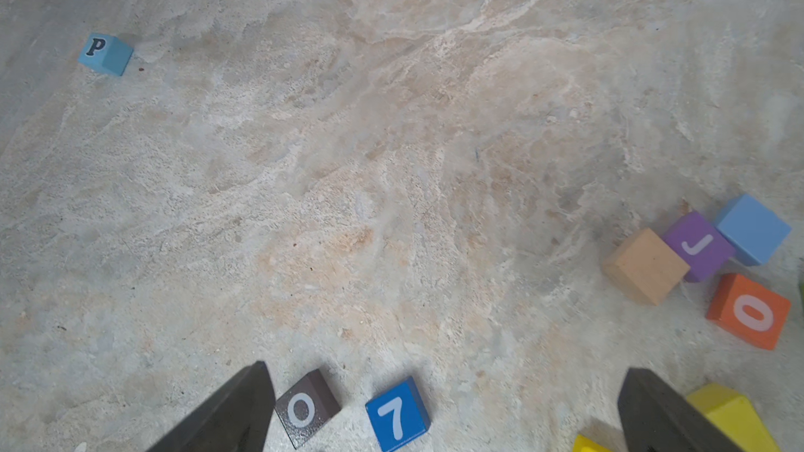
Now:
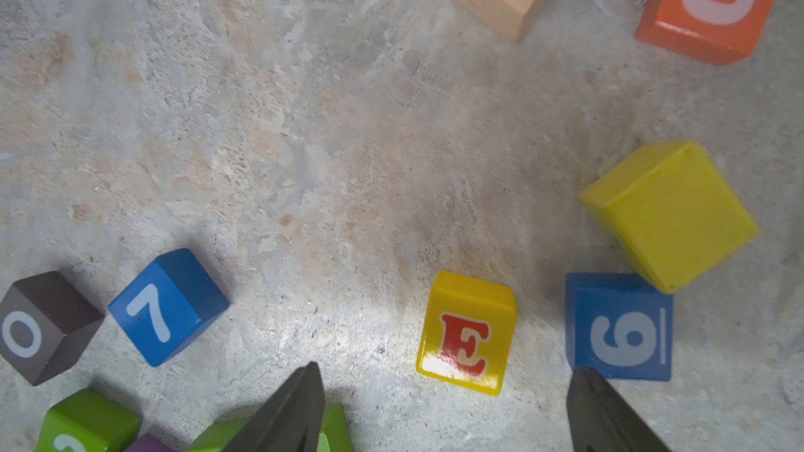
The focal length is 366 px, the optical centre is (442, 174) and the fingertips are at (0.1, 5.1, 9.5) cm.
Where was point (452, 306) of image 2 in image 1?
out of view
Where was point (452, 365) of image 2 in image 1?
out of view
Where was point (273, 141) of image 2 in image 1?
[482, 321]
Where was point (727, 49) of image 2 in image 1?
[759, 343]
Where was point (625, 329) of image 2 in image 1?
out of view
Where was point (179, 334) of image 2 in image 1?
[406, 436]
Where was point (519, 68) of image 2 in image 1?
[637, 317]
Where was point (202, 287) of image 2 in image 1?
[421, 406]
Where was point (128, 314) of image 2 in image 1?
[378, 414]
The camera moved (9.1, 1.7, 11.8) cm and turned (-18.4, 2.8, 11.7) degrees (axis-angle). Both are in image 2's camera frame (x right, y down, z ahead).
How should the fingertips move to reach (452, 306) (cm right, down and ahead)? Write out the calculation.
Match in image 1: out of view, so can't triangulate
Estimated depth ≈ 12.1 cm
Right of the camera ≈ 0.3 cm
Down from the camera ≈ 4.1 cm
From the fingertips = (right, down, depth) - fingertips = (0.3, 4.1, 12.1) - (0.1, 5.1, 9.5) = (0.2, -1.0, 2.6) cm
Would closing now pinch that exact spot? no
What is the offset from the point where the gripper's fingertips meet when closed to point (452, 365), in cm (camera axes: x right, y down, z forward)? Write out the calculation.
Match in image 1: out of view, so can't triangulate
Estimated depth ≈ 12.1 cm
Right of the camera ≈ 0.3 cm
Down from the camera ≈ 5.9 cm
From the fingertips = (right, down, depth) - fingertips = (0.3, 5.9, 12.1) - (0.1, 5.1, 9.5) = (0.2, 0.8, 2.6) cm
Would closing now pinch that exact spot? no
